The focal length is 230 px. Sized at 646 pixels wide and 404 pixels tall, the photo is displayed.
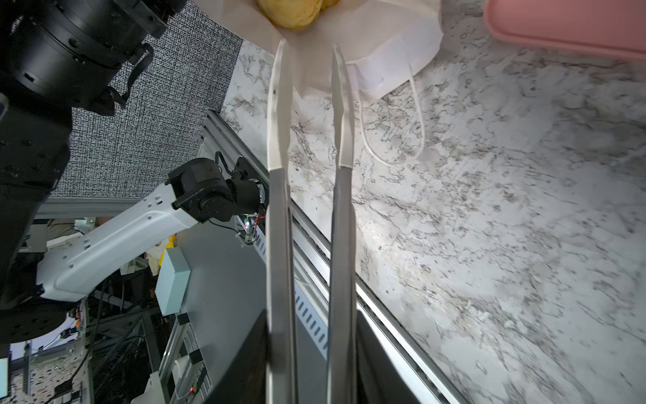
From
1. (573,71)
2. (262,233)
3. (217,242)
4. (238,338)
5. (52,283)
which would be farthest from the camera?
(217,242)

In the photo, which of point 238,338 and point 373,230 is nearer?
point 373,230

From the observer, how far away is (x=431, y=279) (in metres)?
0.251

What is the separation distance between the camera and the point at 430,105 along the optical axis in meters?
0.257

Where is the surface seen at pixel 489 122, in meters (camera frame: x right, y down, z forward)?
(0.173, -0.066, 0.222)

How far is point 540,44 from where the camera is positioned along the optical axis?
193 mm

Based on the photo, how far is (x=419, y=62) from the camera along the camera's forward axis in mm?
250

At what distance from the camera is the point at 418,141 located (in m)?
0.265

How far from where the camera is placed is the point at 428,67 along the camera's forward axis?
259 millimetres

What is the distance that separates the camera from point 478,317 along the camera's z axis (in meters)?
0.223

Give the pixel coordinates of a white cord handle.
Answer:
(423, 130)

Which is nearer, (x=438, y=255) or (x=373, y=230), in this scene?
(x=438, y=255)

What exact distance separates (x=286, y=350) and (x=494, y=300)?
0.236 meters

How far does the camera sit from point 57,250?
31.3cm

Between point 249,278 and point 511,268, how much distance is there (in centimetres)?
42.3

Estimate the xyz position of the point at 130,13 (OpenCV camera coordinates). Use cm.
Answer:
(-12.4, -11.4, 15.2)

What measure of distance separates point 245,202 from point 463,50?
1.182 feet

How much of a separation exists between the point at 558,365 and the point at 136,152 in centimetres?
78.2
